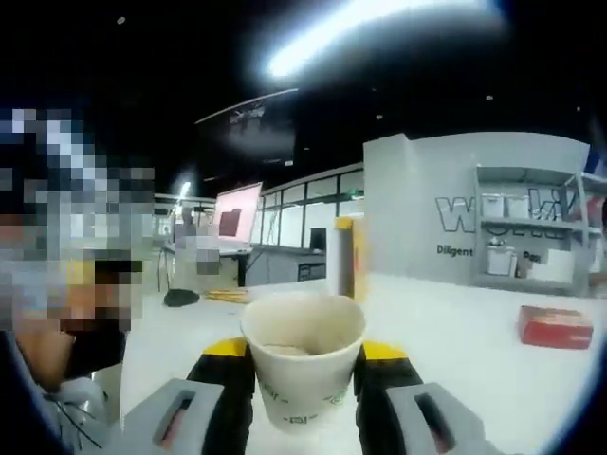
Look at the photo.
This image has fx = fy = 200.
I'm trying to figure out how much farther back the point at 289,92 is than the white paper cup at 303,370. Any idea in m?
0.57 m

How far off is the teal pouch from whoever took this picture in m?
Not in the image

